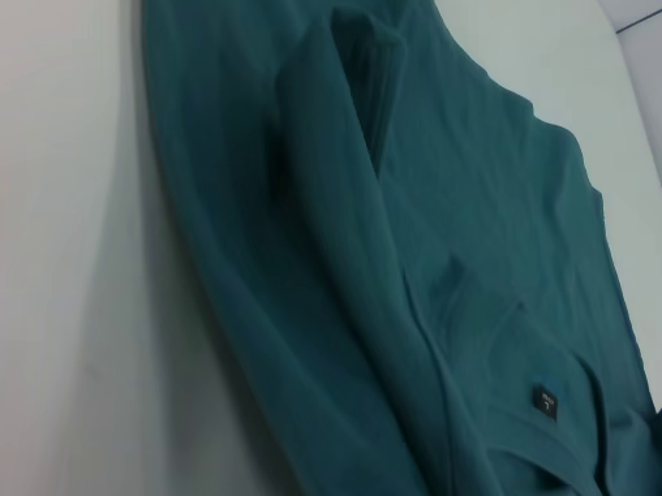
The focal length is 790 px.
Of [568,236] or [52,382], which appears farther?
[568,236]

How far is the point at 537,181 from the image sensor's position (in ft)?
1.863

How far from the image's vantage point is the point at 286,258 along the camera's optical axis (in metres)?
0.274

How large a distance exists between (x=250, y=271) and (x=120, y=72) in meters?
0.075

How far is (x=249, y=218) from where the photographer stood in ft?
0.878

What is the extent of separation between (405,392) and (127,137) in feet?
0.402

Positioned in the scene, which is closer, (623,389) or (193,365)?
(193,365)

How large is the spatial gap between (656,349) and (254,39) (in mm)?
528

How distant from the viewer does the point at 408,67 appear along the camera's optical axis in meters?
0.440

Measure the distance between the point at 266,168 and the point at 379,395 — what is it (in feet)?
0.295

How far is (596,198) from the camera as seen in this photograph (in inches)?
25.70

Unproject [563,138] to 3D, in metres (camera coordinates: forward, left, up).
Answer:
(0.627, -0.181, 0.085)

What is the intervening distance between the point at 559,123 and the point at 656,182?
1.282 feet

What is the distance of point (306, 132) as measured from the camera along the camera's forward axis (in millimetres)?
275

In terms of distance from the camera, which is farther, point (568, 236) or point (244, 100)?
point (568, 236)

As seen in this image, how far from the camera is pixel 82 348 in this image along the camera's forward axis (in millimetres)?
201

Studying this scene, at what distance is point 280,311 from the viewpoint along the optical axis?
259 mm

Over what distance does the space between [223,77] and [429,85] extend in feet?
0.643

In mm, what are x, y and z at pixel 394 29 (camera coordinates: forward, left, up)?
(433, -34, 118)

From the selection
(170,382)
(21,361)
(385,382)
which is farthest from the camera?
(385,382)

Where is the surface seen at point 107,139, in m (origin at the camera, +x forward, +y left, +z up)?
(0.235, 0.066, 0.032)

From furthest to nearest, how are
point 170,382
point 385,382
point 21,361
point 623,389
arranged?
point 623,389 → point 385,382 → point 170,382 → point 21,361

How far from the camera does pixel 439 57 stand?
48.1 cm
